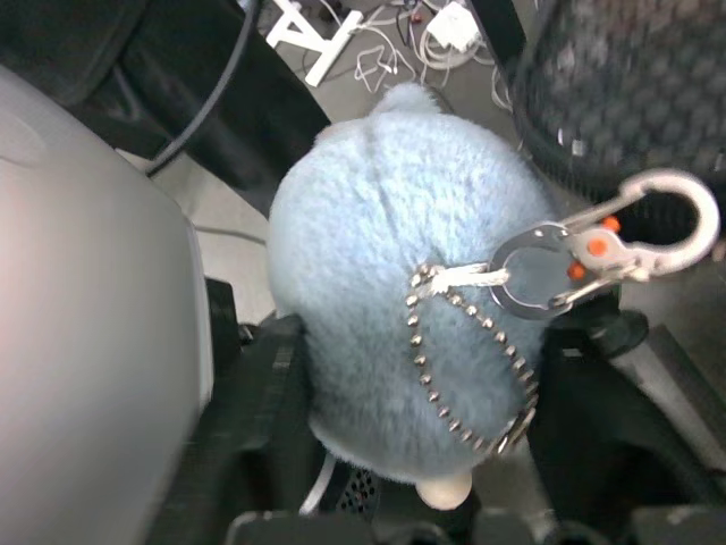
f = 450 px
distance from the blue-grey plush charm at (398, 307) to the spot at (53, 393)? -> 0.076 m
Tell me how far it is between the spot at (305, 417) and the spot at (289, 370). -> 0.013 m
At what distance from the camera does the spot at (289, 370) appear? -> 0.075 m
How far into the scene is the blue-grey plush charm at (398, 307), counting from the camera? -> 0.080 m
the camera and the spot at (305, 417) less than 0.044 m apart? -> No
From the camera's point of view, is the spot at (372, 302) more than 0.2 m away? -> No
Who's closer to the camera, the spot at (48, 228) or the spot at (320, 287)? -> The spot at (320, 287)
How far is the spot at (372, 302) from the spot at (390, 378)? -> 0.014 m
